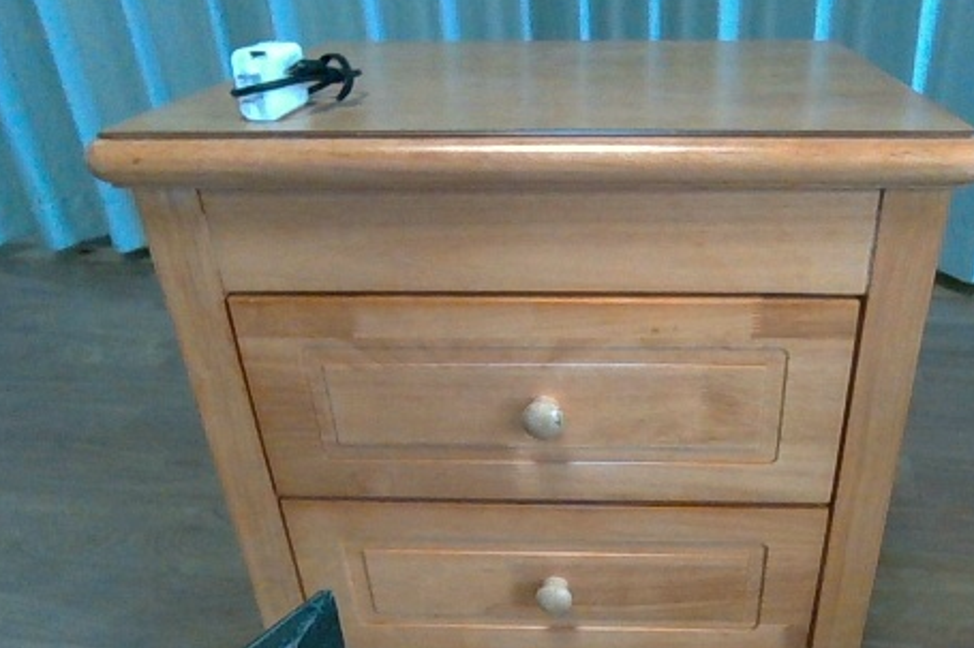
Q1. Do you know how far the fingertips are from the round knob at pixel (544,418)?
A) 132.6 cm
B) 23.8 cm
C) 42.2 cm
D) 74.8 cm
A1. C) 42.2 cm

